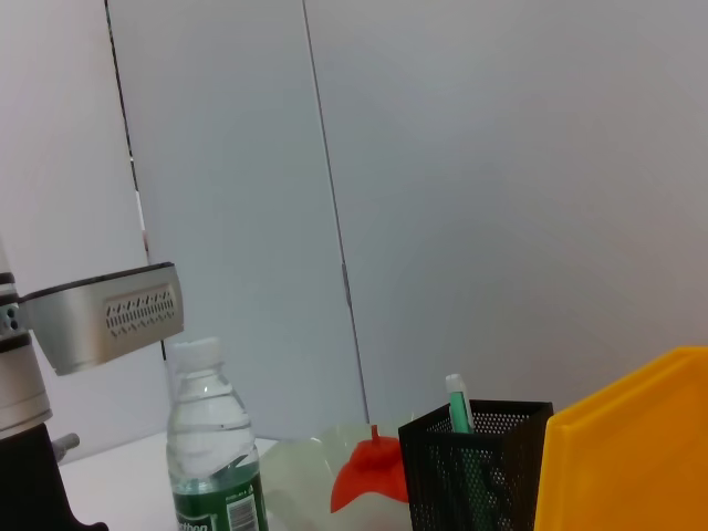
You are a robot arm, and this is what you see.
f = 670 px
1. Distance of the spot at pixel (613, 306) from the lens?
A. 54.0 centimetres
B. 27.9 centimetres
A
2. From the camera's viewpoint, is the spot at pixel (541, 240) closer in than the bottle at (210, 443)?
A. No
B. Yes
A
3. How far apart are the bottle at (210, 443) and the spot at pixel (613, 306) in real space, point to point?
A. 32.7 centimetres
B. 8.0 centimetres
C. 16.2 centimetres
A
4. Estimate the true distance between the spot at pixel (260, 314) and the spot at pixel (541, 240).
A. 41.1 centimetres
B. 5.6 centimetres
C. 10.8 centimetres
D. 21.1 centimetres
A
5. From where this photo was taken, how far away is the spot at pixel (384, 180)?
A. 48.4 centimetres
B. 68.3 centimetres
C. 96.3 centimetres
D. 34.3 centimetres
B
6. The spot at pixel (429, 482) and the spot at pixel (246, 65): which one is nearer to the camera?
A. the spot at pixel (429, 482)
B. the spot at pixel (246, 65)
A
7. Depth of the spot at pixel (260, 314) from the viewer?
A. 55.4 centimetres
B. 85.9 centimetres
B
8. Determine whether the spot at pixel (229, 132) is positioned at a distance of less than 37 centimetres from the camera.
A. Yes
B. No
B
